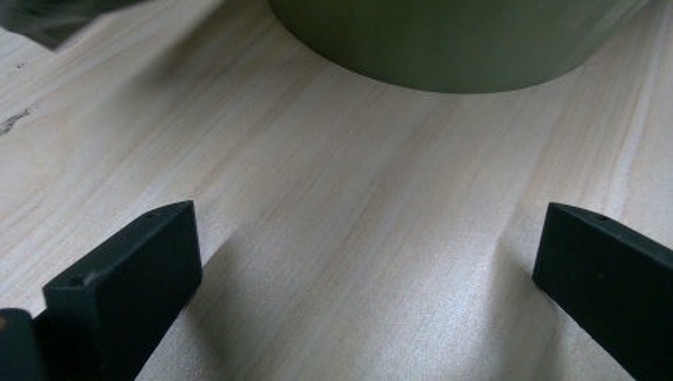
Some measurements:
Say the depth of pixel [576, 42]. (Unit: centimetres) It's 11.3cm away.
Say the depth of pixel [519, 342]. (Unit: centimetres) It's 9.2cm away.
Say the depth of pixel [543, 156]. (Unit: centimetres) It's 11.7cm away.
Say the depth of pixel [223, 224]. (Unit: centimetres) It's 10.6cm away.
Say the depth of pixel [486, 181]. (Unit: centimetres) It's 11.3cm away.
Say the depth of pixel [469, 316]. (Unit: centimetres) It's 9.4cm away.
